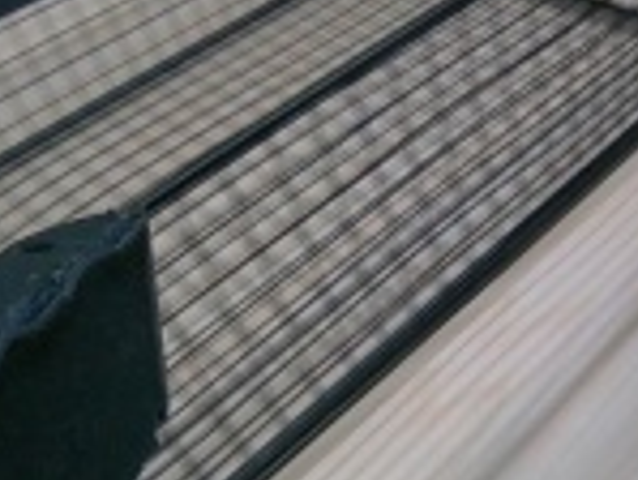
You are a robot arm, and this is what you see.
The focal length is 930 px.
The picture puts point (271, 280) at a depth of 0.332 metres.
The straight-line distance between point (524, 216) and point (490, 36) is 0.117 metres.
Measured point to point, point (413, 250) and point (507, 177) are 0.047 metres apart.
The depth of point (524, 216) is 0.324 metres.
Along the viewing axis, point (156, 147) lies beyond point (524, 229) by 0.093 metres.
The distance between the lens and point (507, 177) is 0.339 metres.
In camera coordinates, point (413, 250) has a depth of 0.325 metres.
